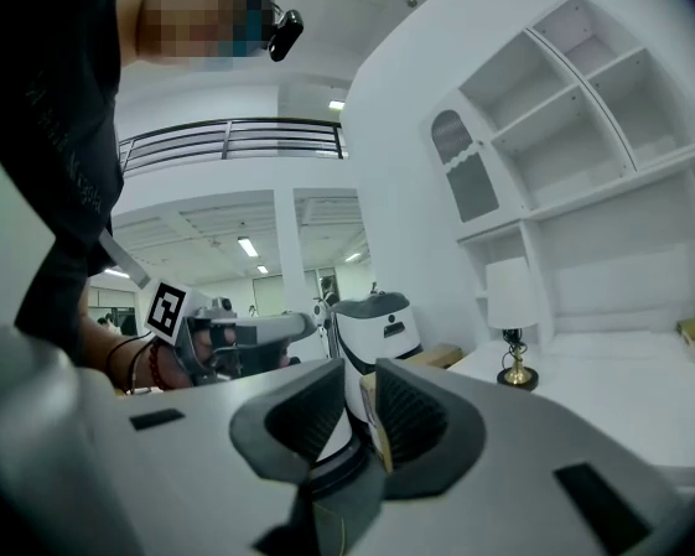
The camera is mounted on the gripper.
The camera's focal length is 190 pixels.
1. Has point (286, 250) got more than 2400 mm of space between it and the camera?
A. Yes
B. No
B. No
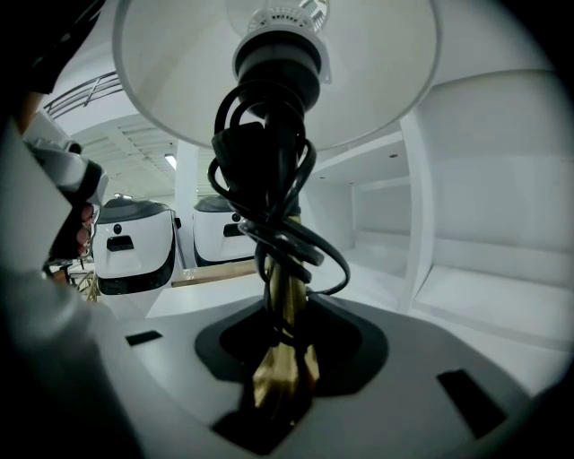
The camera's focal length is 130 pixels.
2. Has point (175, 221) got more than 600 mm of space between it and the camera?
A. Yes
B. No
A. Yes
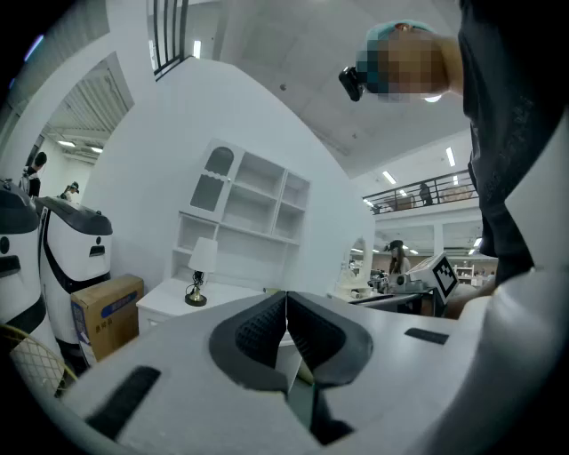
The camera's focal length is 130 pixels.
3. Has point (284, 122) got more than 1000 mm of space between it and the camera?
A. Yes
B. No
A. Yes
